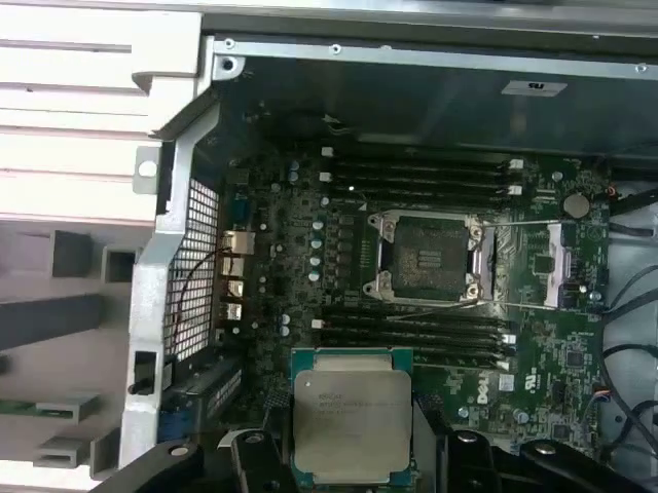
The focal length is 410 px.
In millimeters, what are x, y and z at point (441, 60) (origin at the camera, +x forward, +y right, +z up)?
(188, 52, 89)

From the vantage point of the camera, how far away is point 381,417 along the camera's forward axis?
14.4 centimetres

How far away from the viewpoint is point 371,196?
1.105 feet

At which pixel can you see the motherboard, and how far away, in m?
(535,340), 0.328 m

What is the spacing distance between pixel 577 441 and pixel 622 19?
36.2 cm

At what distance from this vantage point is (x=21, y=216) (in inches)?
14.17

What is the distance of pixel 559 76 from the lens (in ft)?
0.622

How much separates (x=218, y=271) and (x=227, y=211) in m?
0.049

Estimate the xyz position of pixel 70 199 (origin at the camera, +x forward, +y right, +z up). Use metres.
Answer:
(0.359, -0.230, 0.046)

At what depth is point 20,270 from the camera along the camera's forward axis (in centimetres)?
35.1

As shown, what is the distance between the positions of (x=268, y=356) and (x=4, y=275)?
9.58 inches

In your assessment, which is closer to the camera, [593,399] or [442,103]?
[442,103]

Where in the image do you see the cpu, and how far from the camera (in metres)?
[352,412], 0.144 metres

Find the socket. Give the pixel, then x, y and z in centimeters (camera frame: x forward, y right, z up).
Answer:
[431,258], at (33.1, 8.3, -0.5)

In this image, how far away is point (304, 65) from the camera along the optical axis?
0.650 ft

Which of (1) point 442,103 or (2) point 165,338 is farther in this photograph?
(1) point 442,103

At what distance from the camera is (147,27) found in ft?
0.624

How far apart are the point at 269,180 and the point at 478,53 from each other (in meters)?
0.197

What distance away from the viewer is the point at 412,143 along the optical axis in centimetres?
33.2

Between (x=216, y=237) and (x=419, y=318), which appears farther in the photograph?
(x=419, y=318)
